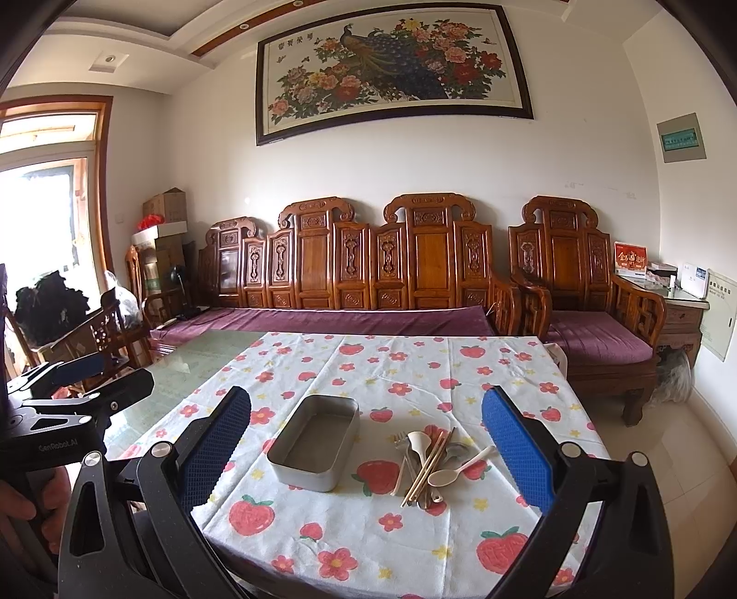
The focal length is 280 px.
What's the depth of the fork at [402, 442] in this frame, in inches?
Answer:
approx. 19.7 inches
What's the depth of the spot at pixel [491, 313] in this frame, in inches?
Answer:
approx. 52.7 inches
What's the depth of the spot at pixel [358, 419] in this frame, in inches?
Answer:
approx. 21.3 inches
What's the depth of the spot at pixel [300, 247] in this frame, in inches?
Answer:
approx. 68.1 inches
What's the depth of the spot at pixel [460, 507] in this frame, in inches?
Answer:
approx. 13.4 inches
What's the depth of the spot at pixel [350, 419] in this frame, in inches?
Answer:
approx. 22.6 inches
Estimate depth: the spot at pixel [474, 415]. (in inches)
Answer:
approx. 21.4 inches
